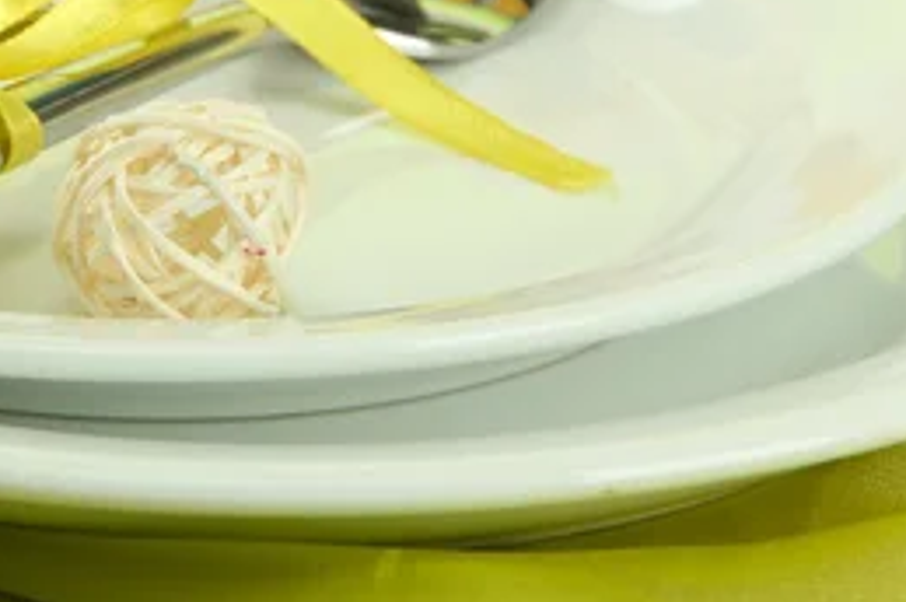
Prompt: In this photo, does the stacked plate @ 439,302 lie less than 80 centimeters from the point the shot was taken from?
(A) No
(B) Yes
Response: (B) Yes

Prompt: Taking depth into account, what's the distance between the white plate @ 617,404 and the yellow ribbon @ 54,33?
(A) 5.6 centimeters
(B) 9.9 centimeters
(C) 3.2 centimeters
(D) 1.8 centimeters
Response: (B) 9.9 centimeters

Prompt: Find the depth of the white plate @ 617,404.
(A) 47.6 centimeters
(B) 102.3 centimeters
(C) 472.1 centimeters
(D) 219.7 centimeters
Response: (A) 47.6 centimeters

Prompt: how far away is the wicker ball @ 183,211 from the camera in this shot
(A) 226.1 centimeters
(B) 485.7 centimeters
(C) 105.3 centimeters
(D) 49.0 centimeters
Response: (D) 49.0 centimeters

